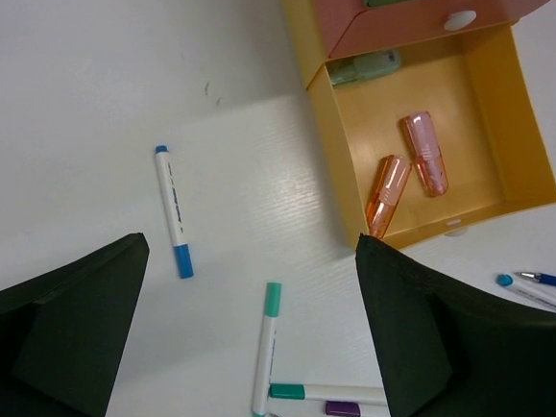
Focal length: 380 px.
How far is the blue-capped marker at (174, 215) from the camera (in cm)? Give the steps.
True size: about 12.1 cm
Edges: (160, 146), (187, 277)
Size in the image = sqrt((187 - 160)^2 + (277 - 146)^2) = 134 px
Distance = focal length * true size / size in the image = 380 * 12.1 / 134 = 34.3 cm
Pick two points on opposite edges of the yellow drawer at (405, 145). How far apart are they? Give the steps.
True size: about 18.8 cm
Edges: (330, 165), (532, 112)
Size in the image = sqrt((532 - 330)^2 + (165 - 112)^2) = 209 px
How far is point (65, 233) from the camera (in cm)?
33.4
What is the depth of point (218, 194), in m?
0.353
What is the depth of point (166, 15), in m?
0.361
